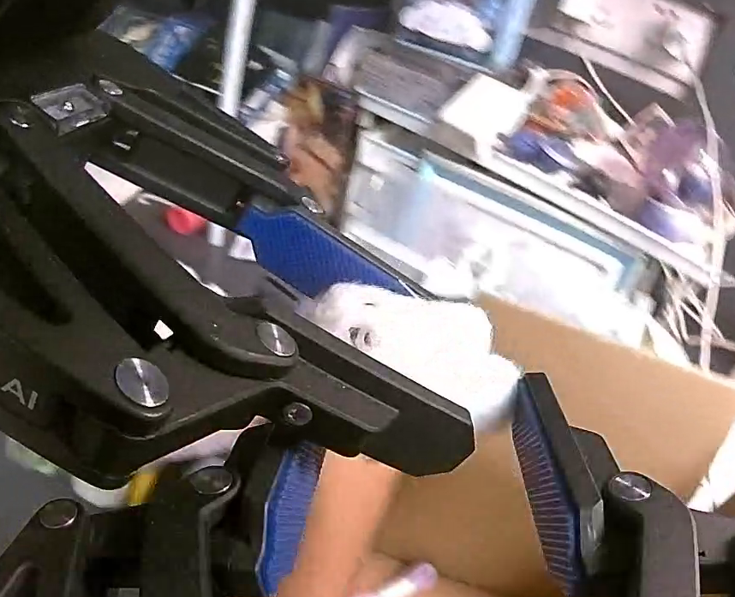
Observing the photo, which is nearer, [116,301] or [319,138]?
[116,301]

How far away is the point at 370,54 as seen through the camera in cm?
41.8

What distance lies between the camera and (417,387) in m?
0.099

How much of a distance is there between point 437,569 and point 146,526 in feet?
0.780

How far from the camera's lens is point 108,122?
10.1cm

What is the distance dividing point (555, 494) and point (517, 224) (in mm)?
324

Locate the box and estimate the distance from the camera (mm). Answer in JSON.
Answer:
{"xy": [630, 378], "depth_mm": 192}

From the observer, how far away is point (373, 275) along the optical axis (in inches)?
5.36

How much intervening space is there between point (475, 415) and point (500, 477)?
125 millimetres

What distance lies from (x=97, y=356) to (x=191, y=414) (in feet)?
0.050

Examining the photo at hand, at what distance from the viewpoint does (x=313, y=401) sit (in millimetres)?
84

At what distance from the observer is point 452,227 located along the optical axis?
1.286 feet

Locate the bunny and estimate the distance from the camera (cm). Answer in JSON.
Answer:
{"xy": [425, 335], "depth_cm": 11.7}

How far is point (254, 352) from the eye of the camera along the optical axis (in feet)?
0.246

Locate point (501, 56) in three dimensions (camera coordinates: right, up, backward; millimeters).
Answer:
(112, 205, -404)

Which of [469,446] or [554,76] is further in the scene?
[554,76]

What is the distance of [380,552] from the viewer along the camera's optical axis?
10.73 inches

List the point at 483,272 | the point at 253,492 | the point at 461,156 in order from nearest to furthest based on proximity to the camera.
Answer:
the point at 253,492 < the point at 483,272 < the point at 461,156

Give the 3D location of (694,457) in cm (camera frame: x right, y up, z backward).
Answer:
(13.9, -7.3, -19.0)
